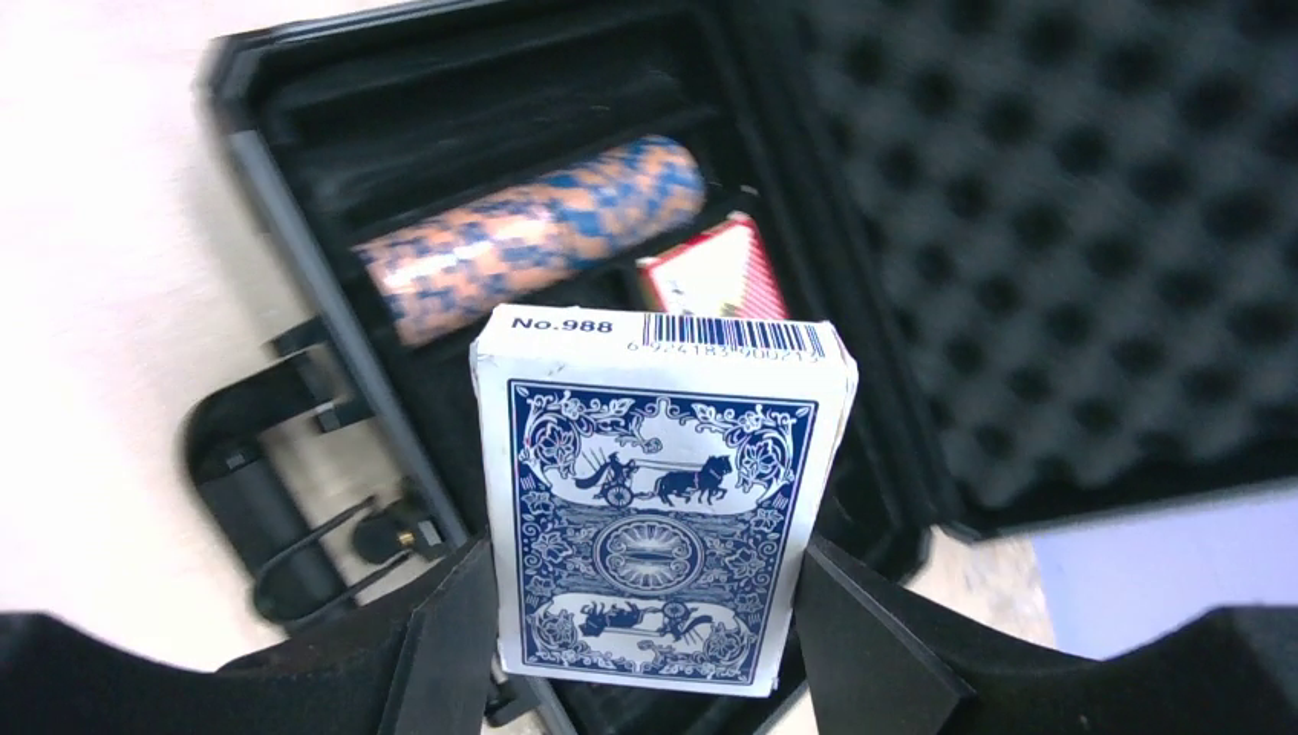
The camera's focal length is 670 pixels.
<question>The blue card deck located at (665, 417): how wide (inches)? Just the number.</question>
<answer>2.5</answer>
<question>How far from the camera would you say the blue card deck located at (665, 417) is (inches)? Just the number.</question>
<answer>4.6</answer>
